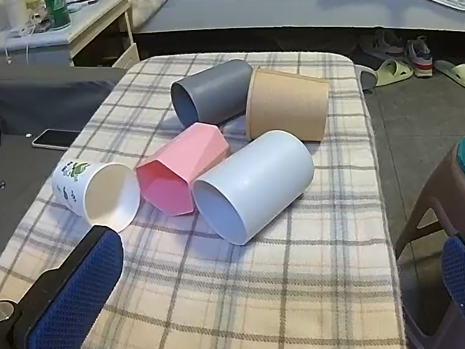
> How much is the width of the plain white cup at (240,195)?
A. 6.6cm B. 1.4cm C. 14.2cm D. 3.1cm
A
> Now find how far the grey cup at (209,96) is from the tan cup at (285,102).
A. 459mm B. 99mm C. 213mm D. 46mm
B
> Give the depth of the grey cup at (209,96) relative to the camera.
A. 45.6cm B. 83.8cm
A
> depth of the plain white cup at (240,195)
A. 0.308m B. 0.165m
A
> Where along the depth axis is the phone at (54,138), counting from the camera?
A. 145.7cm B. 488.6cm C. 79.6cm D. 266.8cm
C
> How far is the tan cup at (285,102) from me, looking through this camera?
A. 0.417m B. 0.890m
A
